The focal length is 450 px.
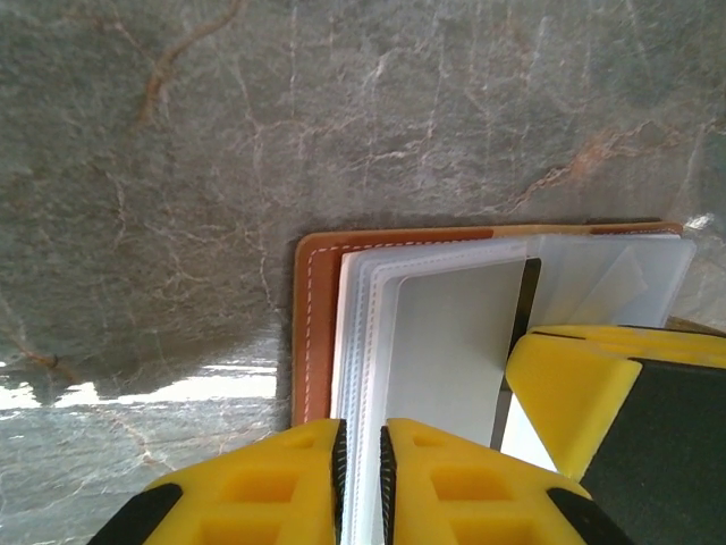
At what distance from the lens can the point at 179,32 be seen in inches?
3.03

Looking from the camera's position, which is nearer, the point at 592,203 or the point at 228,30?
the point at 228,30

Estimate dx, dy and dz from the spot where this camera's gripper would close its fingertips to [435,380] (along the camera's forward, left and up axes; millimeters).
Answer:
(35, -21, 4)

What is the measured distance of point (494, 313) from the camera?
132mm

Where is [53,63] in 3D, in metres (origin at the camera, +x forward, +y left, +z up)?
(0.071, 0.048, 0.034)

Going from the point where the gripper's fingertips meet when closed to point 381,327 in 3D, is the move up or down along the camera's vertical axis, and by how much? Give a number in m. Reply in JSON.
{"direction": "up", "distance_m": 0.021}

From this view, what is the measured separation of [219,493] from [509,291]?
9.8cm

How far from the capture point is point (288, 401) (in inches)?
4.60

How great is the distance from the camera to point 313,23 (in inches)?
3.43

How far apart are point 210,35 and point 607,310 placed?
0.154 metres

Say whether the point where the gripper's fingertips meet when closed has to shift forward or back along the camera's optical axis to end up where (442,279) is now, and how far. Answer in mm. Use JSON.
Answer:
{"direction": "forward", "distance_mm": 24}

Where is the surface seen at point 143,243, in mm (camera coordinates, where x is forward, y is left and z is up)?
(86, 42, 6)

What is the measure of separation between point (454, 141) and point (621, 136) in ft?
0.227

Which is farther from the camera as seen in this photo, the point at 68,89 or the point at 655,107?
the point at 655,107

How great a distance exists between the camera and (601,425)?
0.107 metres

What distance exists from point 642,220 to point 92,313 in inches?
7.09

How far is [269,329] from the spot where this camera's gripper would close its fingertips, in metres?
0.033

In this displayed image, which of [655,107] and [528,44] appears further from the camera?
[655,107]

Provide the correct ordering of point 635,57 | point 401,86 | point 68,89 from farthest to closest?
point 635,57 > point 401,86 > point 68,89

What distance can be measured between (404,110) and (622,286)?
113mm

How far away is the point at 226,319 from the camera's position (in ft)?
0.329

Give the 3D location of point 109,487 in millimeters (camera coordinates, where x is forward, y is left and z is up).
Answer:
(101, 57, -49)

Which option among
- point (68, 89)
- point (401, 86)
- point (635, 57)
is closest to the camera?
point (68, 89)

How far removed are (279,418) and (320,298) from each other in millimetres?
36

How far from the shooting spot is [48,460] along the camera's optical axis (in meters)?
0.092

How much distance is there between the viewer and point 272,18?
83mm

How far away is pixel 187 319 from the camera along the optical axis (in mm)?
96
